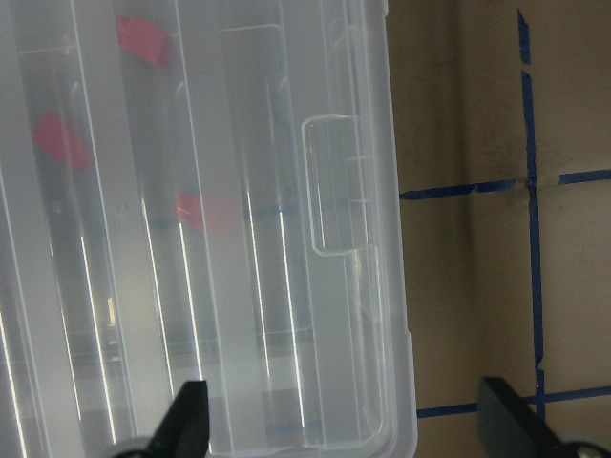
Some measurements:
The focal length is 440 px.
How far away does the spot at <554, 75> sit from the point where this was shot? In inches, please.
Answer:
Maybe 17.5 in.
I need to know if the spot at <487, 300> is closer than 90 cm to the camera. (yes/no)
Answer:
Yes.
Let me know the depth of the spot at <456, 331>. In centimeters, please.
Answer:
About 47.3 cm from the camera.
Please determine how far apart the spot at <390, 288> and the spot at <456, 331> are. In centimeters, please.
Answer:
That's roughly 21.3 cm.
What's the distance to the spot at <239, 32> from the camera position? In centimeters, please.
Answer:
37.9 cm or so.
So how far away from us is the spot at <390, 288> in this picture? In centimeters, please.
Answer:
The depth is 30.0 cm.
